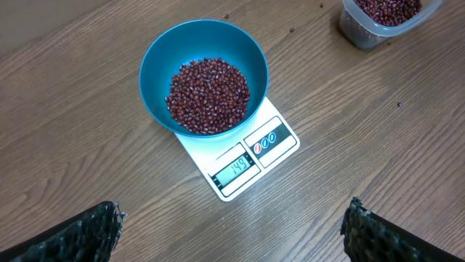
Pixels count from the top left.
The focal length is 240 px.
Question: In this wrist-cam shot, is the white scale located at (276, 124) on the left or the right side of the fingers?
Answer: Right.

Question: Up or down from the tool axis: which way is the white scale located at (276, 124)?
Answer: Down.

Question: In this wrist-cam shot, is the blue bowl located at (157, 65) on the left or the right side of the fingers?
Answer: Left.

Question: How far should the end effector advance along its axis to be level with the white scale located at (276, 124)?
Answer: 26.9 cm.

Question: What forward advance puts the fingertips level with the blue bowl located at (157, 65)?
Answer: 26.8 cm.

